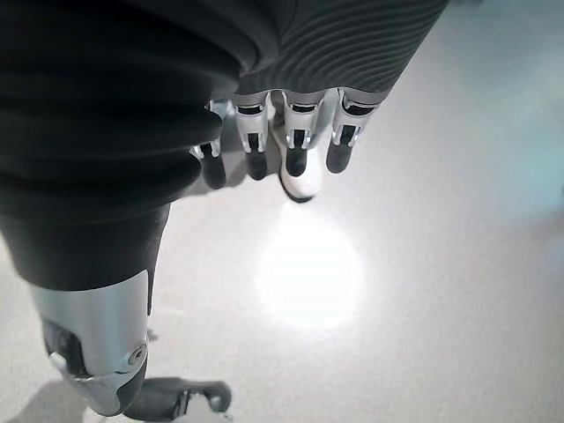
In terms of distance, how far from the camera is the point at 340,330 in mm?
586

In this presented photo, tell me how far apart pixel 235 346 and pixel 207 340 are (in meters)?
0.060

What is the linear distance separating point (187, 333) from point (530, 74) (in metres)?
1.271

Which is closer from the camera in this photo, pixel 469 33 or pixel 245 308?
pixel 245 308

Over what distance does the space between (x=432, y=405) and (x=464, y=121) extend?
73.8 cm

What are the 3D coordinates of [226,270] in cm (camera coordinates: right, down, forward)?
(-11.7, 12.5, 61.1)

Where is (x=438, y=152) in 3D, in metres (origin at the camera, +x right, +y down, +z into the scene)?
(0.441, -0.175, 0.745)

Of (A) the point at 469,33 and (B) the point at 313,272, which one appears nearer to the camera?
(B) the point at 313,272

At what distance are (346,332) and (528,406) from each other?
416 mm

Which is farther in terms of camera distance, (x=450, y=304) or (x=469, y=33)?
(x=469, y=33)

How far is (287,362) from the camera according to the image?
56.2 centimetres

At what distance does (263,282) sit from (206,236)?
0.551 ft

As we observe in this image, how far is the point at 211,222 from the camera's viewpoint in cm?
64.1

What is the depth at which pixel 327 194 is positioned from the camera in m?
0.688

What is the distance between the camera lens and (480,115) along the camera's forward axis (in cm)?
79.7

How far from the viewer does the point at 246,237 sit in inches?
25.12

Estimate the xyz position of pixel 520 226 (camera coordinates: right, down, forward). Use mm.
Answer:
(616, 26, 688)

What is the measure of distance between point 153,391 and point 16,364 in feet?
0.895

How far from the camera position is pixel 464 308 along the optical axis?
61.4 centimetres

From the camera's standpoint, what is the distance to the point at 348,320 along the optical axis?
0.593 m

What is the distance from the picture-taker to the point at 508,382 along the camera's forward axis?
58.1 centimetres
